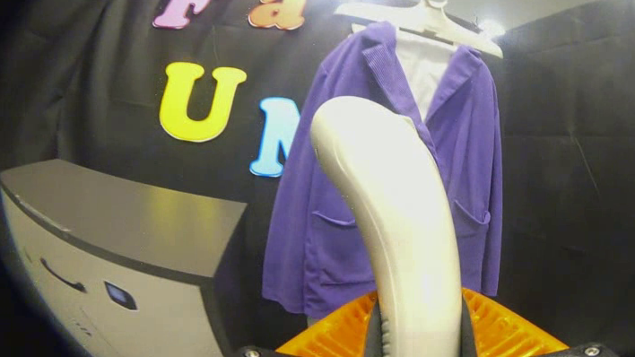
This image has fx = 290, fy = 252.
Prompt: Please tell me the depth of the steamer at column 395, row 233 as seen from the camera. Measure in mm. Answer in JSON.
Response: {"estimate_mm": 108}

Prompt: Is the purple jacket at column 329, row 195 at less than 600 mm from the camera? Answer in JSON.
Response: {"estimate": true}

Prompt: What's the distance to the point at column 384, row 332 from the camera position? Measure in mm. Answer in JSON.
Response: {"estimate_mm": 101}

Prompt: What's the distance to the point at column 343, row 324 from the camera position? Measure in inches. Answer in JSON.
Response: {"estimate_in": 4.2}

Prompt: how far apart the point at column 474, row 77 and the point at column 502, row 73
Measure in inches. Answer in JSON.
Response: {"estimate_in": 28.3}

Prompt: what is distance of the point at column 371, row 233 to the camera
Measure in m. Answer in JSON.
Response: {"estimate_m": 0.114}

